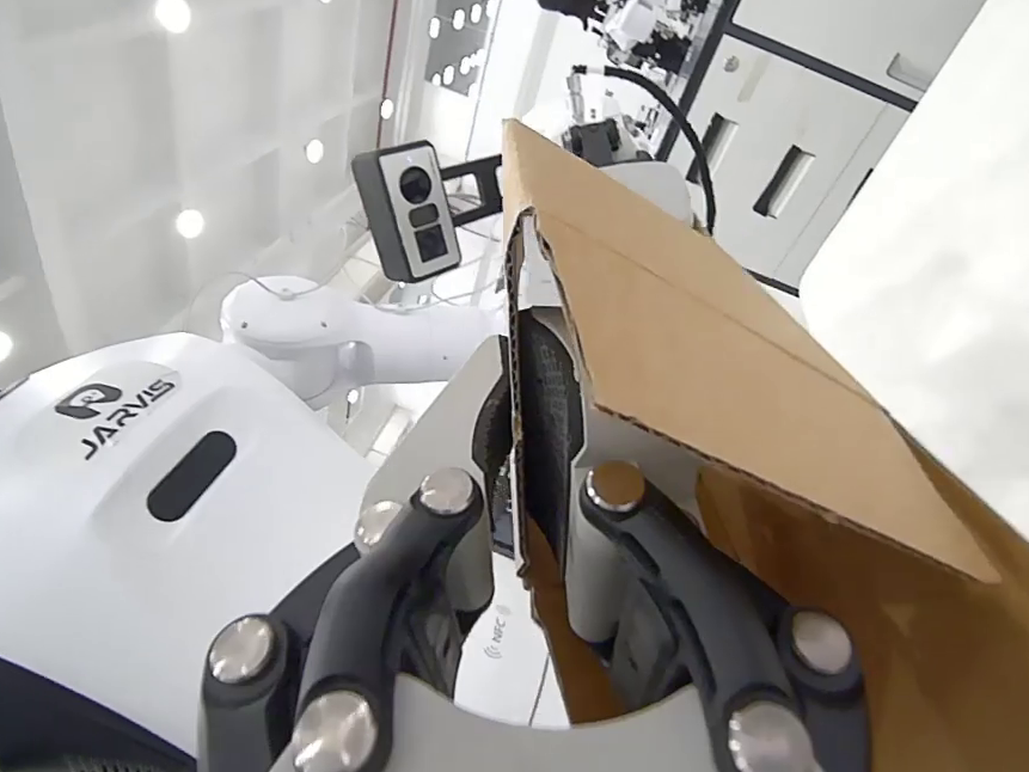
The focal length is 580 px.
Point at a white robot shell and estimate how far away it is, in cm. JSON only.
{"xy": [23, 543], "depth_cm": 28.9}
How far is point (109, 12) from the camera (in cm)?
328.3
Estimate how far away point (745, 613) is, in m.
0.072
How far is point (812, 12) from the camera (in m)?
0.760
